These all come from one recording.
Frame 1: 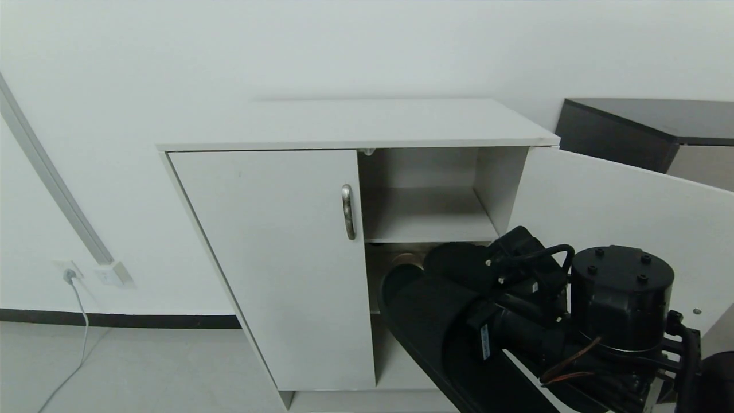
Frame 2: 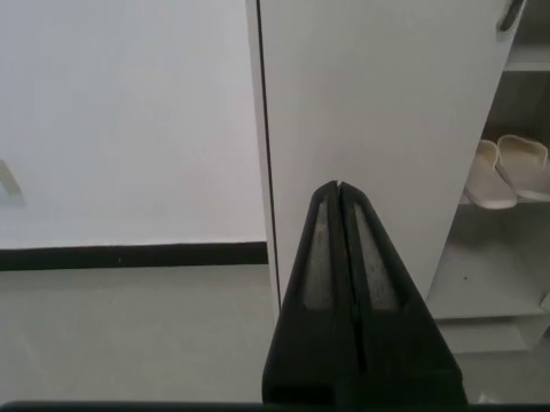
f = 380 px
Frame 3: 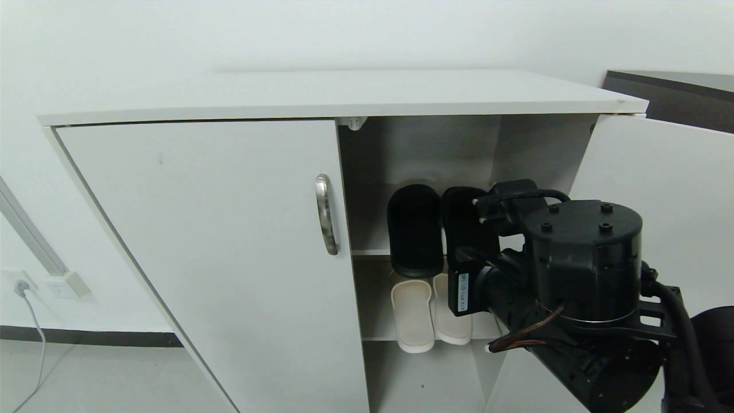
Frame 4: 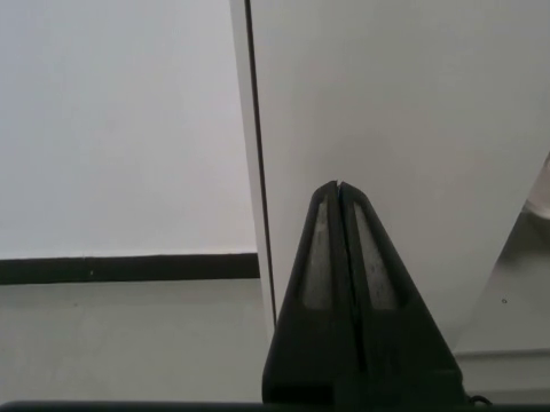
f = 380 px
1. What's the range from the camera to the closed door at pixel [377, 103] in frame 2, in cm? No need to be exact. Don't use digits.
Thirty-six centimetres.
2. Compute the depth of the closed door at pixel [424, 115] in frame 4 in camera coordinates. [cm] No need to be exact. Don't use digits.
Twenty-six centimetres.
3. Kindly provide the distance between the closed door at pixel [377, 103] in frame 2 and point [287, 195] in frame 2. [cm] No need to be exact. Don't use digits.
Fourteen centimetres.
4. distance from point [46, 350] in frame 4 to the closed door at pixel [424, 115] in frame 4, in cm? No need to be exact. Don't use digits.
Seventy-two centimetres.
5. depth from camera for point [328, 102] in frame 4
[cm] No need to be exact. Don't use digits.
Twenty-five centimetres.
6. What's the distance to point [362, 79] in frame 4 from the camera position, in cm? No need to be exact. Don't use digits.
Twenty-four centimetres.
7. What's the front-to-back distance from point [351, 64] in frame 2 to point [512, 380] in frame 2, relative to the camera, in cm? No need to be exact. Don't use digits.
Thirty-one centimetres.
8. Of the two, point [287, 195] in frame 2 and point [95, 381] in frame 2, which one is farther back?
Point [95, 381] in frame 2.
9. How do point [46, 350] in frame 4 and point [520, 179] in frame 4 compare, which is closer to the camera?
Point [520, 179] in frame 4.
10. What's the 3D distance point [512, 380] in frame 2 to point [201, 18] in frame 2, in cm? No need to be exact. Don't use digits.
Eighty-one centimetres.
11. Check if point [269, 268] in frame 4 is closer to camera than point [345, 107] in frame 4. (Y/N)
N.
